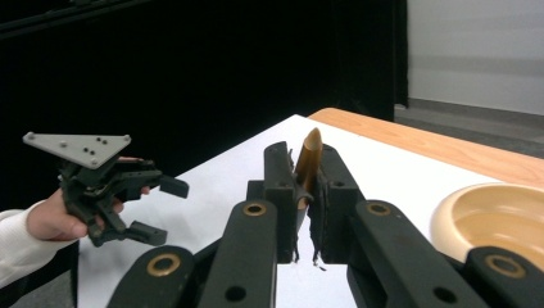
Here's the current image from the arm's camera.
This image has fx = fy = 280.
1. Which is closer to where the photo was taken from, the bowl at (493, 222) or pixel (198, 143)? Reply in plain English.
The closer one is the bowl at (493, 222).
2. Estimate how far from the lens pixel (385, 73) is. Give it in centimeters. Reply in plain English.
The depth is 129 cm.
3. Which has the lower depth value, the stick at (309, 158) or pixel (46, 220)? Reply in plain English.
The stick at (309, 158) is in front.
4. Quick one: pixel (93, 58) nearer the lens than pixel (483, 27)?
Yep
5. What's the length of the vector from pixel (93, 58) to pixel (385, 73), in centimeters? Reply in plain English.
Roughly 118 cm.
